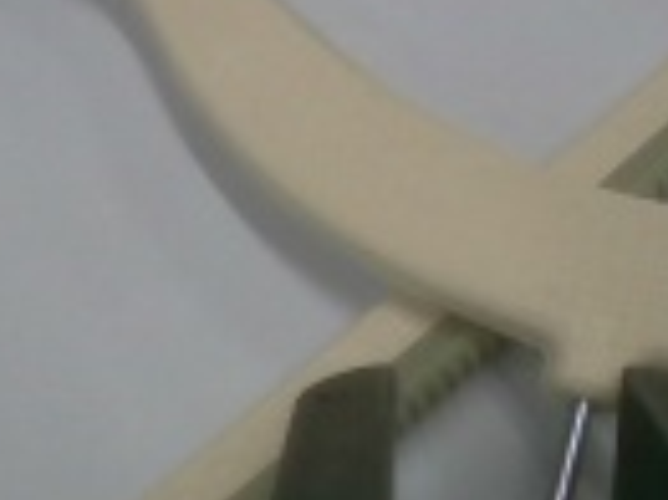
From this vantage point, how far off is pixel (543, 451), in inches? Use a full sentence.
The range from the camera to pixel (543, 451) is 4.1 inches.
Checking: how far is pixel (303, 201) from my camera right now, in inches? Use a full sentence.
Looking through the camera, pixel (303, 201) is about 4.9 inches away.
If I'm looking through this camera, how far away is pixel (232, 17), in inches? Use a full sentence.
The scene depth at pixel (232, 17) is 5.4 inches.
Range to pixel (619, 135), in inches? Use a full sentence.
The z-distance from the camera to pixel (619, 135) is 5.0 inches.
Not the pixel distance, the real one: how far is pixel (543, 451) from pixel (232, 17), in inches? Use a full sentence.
Pixel (232, 17) lies at a distance from pixel (543, 451) of about 2.6 inches.
